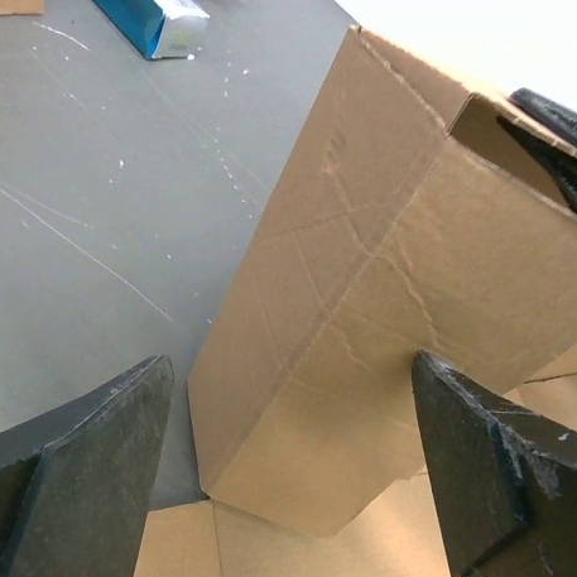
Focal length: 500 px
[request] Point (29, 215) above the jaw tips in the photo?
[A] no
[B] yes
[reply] B
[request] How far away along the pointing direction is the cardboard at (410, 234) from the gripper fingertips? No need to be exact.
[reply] 10 mm
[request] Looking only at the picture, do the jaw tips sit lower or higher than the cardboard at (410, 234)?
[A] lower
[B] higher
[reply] A
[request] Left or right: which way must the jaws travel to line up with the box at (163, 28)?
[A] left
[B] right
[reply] A
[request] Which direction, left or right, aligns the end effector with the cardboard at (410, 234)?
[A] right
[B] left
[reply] A
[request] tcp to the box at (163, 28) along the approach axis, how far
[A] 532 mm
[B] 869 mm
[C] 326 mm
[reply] C
